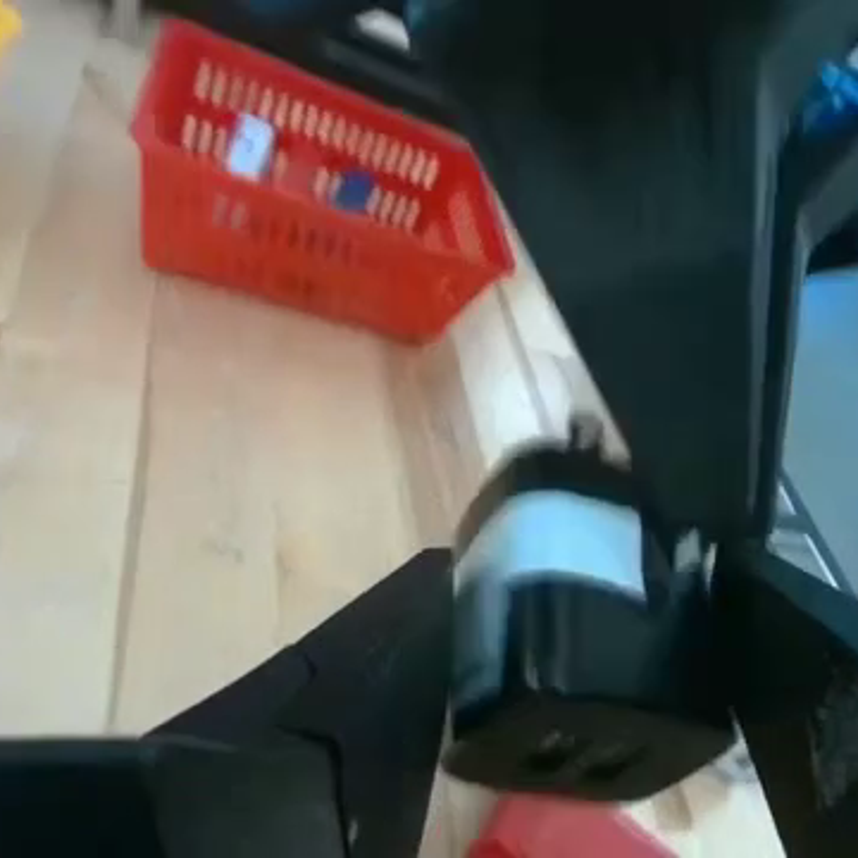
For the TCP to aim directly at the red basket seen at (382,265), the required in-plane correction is 3 in to the left and 1 in up.
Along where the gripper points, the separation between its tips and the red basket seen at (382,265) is 9 in.
